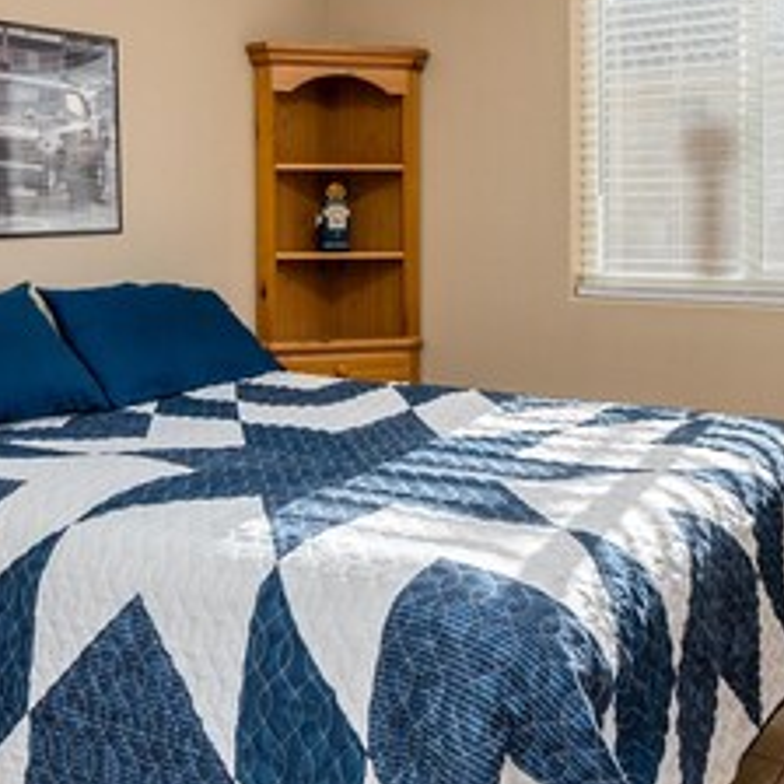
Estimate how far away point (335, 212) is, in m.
4.094
